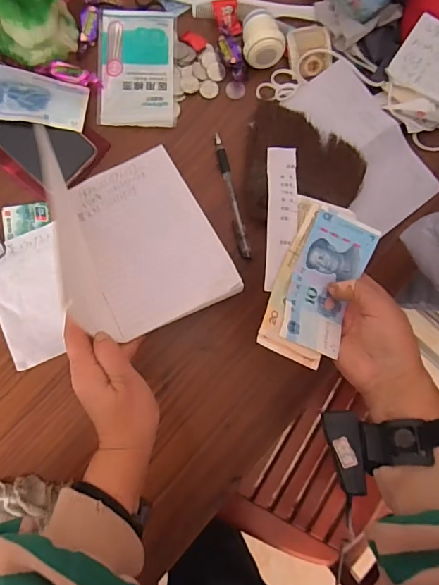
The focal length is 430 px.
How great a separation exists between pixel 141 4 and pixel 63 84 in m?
0.151

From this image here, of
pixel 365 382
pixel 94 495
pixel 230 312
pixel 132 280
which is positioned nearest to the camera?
pixel 94 495

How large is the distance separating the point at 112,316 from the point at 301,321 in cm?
19.1

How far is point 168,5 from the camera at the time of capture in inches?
21.46

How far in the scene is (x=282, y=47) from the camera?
51.9 centimetres

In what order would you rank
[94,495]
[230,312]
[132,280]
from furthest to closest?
1. [230,312]
2. [132,280]
3. [94,495]

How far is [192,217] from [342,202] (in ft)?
0.589

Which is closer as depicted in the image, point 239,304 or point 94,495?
point 94,495

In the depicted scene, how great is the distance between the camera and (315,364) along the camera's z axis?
422 mm

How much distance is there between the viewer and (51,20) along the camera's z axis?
482 mm

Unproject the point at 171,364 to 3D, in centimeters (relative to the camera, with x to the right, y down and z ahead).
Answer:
(-5.6, 8.2, 49.5)

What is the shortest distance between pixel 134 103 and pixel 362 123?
27.9 cm

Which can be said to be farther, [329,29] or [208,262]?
[329,29]

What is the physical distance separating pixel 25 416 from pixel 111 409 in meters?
0.163

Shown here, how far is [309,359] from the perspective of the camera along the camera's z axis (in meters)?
0.421

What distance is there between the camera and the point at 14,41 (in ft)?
1.606

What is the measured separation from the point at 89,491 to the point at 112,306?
7.12 inches

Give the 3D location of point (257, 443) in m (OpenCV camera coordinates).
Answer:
(0.042, 0.170, 0.498)

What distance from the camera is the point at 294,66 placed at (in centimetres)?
54.3

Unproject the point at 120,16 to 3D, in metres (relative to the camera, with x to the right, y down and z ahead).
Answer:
(-0.124, -0.347, 0.528)

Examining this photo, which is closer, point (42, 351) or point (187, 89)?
point (42, 351)

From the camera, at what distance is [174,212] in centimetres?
48.4

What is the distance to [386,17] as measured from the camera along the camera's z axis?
0.556 metres
